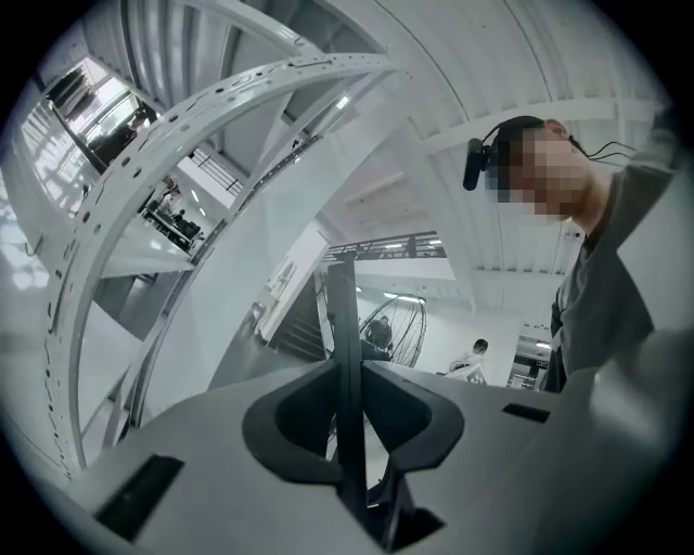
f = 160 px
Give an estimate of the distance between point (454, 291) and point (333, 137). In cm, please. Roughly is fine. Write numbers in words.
three hundred twenty-four centimetres

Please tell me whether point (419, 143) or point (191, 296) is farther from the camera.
point (419, 143)

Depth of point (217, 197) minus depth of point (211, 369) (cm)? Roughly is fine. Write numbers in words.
three hundred seventy centimetres

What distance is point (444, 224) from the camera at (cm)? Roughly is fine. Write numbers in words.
one hundred seventy centimetres

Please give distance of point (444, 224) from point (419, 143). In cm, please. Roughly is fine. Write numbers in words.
ninety-four centimetres

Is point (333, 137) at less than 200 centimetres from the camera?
yes

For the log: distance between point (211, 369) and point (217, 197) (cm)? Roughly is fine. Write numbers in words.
five hundred ninety-two centimetres

